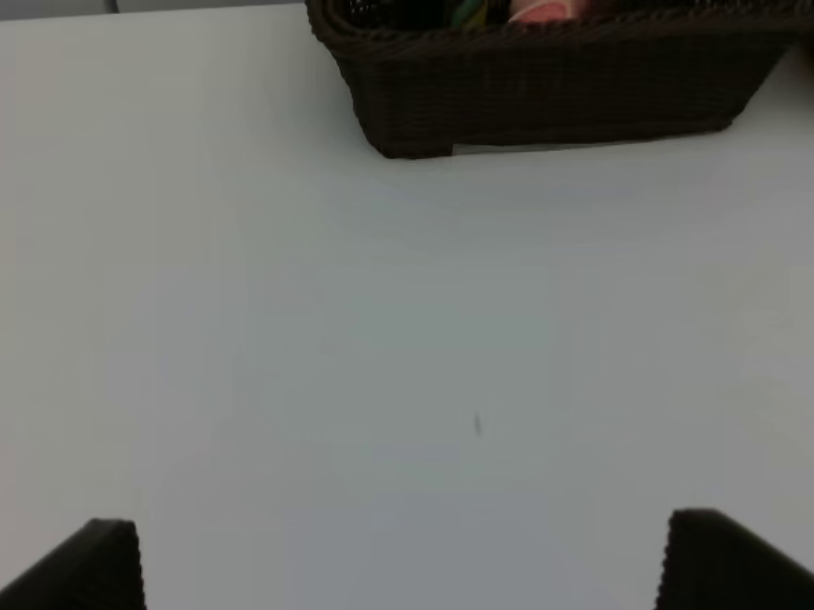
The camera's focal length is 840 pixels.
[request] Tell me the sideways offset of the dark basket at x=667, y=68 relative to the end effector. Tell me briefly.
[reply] Looks like 161 mm right.
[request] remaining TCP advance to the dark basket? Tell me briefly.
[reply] Roughly 394 mm ahead of the tips.
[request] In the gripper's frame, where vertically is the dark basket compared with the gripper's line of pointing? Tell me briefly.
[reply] 28 mm up.
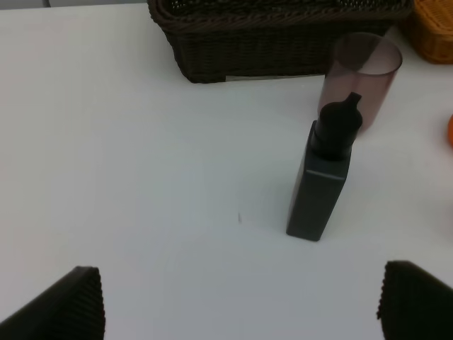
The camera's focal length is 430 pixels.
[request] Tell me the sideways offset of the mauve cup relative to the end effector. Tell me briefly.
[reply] Looks like 144 mm right.
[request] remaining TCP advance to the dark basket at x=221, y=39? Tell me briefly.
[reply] Roughly 387 mm ahead of the tips.
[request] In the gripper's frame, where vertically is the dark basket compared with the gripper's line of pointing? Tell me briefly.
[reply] 25 mm up.
